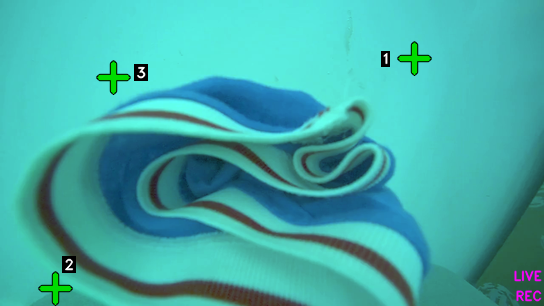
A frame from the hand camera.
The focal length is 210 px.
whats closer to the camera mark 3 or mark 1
That's mark 3.
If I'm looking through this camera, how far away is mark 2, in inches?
Depth: 18.6 inches.
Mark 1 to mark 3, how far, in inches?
Looks like 26.7 inches.
